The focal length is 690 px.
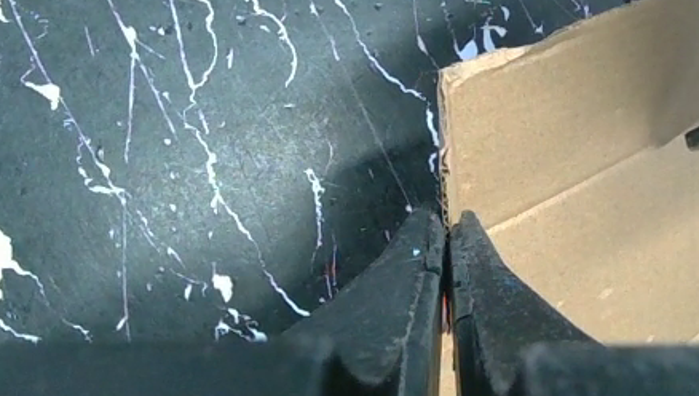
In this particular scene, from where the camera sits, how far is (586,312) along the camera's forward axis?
0.709ft

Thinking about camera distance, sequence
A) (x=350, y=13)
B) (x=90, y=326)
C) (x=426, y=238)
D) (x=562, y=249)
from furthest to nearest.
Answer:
(x=350, y=13) → (x=90, y=326) → (x=562, y=249) → (x=426, y=238)

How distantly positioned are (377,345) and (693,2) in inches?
6.57

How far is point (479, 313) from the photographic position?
0.089 m

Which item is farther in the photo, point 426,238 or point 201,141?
point 201,141

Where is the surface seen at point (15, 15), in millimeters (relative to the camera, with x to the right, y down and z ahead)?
(-105, -59, 233)

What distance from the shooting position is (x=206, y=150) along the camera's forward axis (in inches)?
9.53

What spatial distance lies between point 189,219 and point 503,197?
0.359 feet

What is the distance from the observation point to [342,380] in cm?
4.1

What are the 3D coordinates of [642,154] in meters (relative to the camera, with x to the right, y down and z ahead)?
(0.090, -0.013, 0.202)

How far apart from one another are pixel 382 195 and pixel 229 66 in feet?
0.230

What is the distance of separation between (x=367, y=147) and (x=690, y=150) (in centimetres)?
11.2

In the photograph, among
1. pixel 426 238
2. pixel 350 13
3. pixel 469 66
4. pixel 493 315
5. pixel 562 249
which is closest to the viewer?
pixel 493 315

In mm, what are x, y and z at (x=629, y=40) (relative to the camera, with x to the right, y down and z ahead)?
(79, -44, 183)

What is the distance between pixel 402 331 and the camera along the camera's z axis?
0.278 ft

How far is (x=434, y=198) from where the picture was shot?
257 mm

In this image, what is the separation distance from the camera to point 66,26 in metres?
0.236

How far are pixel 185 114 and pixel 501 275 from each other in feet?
0.536

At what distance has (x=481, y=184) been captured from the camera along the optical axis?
0.176m

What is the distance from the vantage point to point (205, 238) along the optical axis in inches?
9.45

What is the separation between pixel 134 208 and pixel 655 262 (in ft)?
0.567

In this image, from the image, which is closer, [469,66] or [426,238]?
[426,238]

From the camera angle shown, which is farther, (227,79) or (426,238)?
(227,79)
